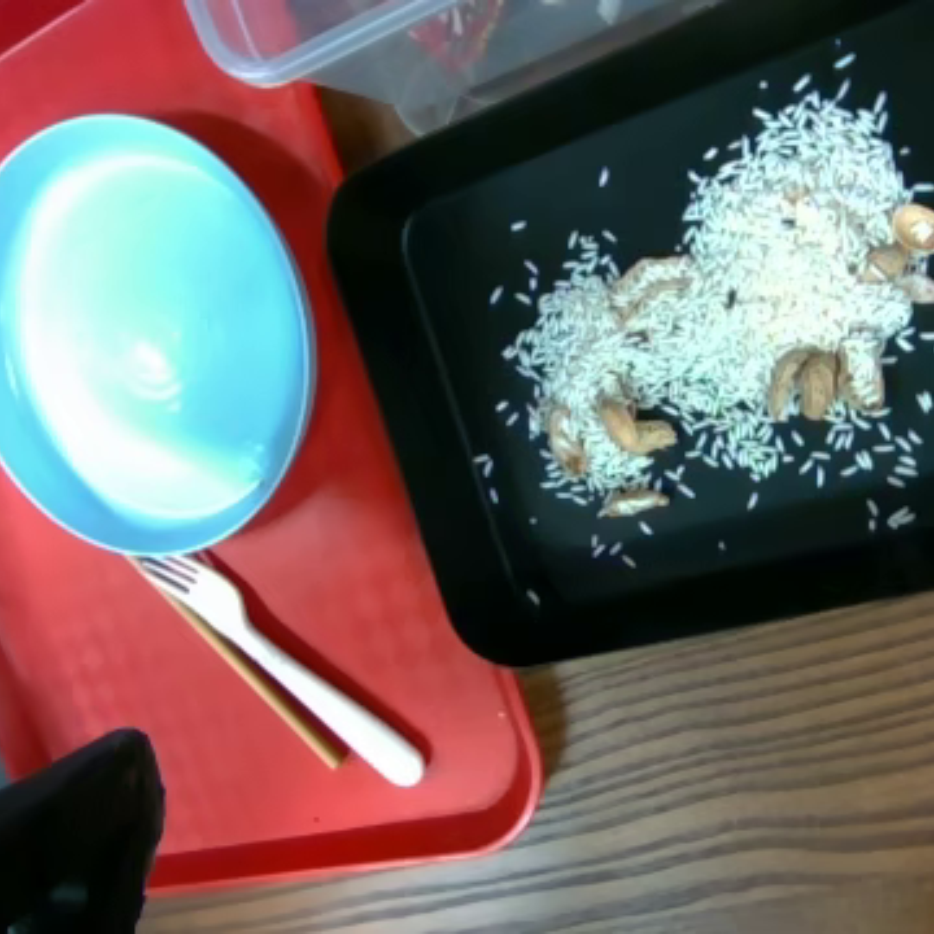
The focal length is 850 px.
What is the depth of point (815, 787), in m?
0.32
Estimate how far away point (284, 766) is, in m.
0.40
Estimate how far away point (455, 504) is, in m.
0.33
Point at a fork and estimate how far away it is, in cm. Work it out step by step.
Pixel: (182, 574)
Edge pixels: (162, 558), (421, 775)
Size in the image = √((421 - 162)² + (775 - 558)²) = 338 px
True size ≈ 15.5 cm
Distance from the camera = focal length × true size / size in the image = 850 × 15.5 / 338 = 39.0 cm
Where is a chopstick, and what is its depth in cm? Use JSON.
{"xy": [330, 753], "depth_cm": 38.0}
